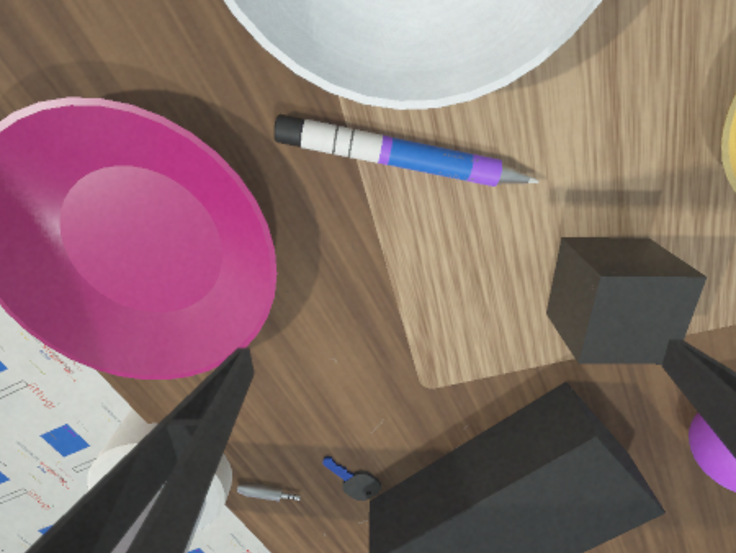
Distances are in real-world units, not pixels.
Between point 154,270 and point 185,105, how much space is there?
0.090 metres

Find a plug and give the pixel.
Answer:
[264,491]

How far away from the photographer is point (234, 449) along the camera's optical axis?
1.034 feet

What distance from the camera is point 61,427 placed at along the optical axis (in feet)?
4.419

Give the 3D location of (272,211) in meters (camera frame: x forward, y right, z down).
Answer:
(0.239, -0.050, -0.034)

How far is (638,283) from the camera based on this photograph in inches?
7.83

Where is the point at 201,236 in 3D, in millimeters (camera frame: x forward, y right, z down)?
(242, -87, -21)

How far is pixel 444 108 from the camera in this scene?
0.703 feet

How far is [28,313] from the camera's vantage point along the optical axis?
0.246 meters

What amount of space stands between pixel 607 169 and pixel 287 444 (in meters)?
0.260

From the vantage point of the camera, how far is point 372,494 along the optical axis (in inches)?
12.93

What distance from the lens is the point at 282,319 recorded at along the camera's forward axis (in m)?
0.268

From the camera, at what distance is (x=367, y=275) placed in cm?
25.4

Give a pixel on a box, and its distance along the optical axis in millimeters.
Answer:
(509, 506), 267 millimeters

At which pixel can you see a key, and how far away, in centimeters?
[355, 481], 32.3 centimeters

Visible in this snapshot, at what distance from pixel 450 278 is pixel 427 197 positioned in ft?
0.163

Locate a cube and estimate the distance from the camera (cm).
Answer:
(620, 300), 20.3 cm

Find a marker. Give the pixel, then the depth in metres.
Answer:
[394,152], 0.211 metres

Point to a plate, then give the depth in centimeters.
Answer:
[116,238], 24.4 centimeters
